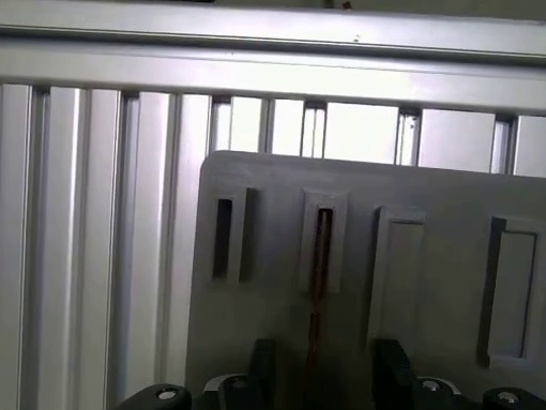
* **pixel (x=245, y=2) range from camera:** 0.990 m
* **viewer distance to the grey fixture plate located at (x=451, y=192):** 0.162 m
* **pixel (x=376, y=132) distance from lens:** 0.174 m
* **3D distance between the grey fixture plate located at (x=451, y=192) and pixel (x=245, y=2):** 0.955 m
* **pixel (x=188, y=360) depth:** 0.173 m
